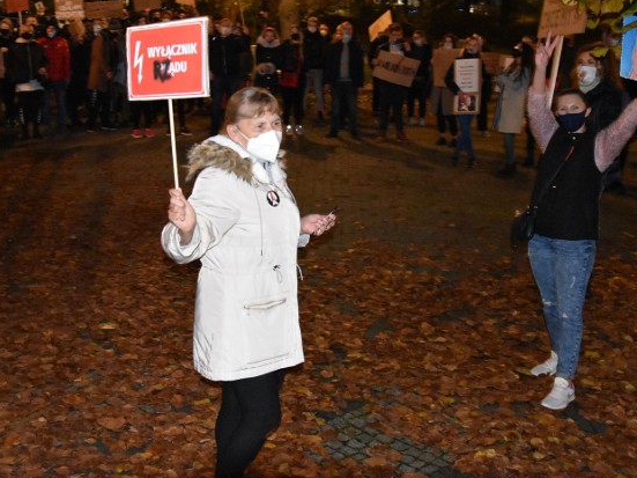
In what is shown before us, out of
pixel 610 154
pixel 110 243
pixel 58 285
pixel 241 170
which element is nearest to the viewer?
pixel 241 170

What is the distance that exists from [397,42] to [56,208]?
28.1ft

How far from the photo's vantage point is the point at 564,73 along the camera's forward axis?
22125 mm

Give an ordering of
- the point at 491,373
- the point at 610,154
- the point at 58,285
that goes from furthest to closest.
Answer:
1. the point at 58,285
2. the point at 491,373
3. the point at 610,154

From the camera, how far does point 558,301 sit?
5.99 m

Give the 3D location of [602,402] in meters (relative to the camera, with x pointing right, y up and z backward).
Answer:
(1.95, -1.12, -6.34)

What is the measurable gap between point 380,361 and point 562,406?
1.39 m

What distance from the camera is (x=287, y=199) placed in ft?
13.7

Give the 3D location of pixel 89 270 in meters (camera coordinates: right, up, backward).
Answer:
(-2.26, -0.31, -8.81)

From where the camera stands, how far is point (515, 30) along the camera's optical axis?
40.3 meters

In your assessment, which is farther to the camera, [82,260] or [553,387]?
[82,260]

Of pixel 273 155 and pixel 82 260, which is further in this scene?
pixel 82 260

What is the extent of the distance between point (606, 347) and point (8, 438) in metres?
4.63

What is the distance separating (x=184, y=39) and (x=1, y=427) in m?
2.76

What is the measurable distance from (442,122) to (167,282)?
1027cm

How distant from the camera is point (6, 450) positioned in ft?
17.1

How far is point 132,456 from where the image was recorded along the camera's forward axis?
5.28 meters

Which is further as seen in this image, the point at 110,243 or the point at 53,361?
the point at 110,243

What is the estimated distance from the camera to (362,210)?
1181 cm

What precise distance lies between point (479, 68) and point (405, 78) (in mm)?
2800

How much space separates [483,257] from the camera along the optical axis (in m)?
9.77

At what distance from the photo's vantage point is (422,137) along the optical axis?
60.8 ft

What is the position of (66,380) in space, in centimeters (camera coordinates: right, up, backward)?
(-176, -99, -626)
